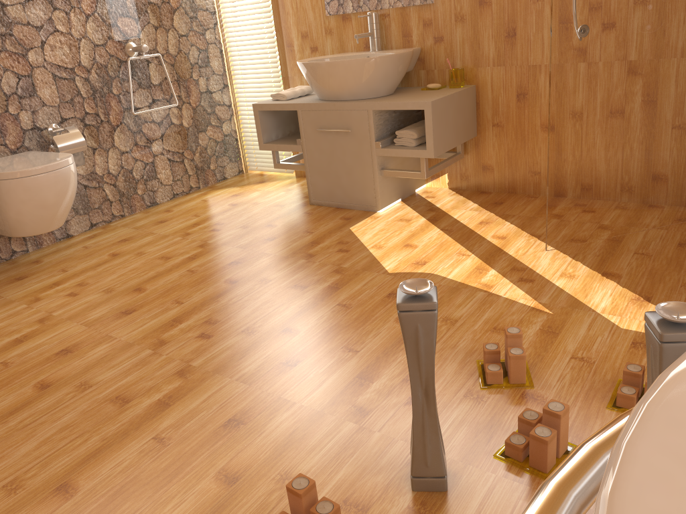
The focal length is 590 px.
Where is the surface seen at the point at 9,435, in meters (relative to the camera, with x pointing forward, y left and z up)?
(1.65, 0.92, -0.49)

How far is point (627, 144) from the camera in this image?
229cm

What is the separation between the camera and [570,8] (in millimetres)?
2042

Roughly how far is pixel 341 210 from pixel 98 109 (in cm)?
147

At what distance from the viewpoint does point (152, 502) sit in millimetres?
1347

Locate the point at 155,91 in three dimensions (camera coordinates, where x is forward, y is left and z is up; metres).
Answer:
(3.58, 1.13, 1.00)

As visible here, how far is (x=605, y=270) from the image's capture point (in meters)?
2.20

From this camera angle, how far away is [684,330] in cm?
93

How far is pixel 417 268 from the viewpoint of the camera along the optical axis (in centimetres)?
240

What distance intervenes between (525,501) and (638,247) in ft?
4.84

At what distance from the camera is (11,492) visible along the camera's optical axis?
4.69 ft

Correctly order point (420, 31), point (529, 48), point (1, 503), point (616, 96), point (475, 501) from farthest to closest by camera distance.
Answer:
1. point (420, 31)
2. point (529, 48)
3. point (616, 96)
4. point (1, 503)
5. point (475, 501)

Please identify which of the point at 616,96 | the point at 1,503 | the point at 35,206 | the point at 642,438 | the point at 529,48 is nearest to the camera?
the point at 642,438

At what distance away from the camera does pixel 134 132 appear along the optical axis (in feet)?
11.5

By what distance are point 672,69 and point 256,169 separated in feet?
9.00

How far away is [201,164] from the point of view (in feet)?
13.0

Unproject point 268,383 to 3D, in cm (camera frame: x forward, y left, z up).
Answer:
(175, 22, -37)

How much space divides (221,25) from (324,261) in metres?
2.18

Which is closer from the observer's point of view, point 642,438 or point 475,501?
point 642,438

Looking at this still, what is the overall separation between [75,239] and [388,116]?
5.98 feet

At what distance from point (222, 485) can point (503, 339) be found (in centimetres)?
94

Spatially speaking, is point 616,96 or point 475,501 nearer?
point 475,501

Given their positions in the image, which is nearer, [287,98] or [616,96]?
[616,96]
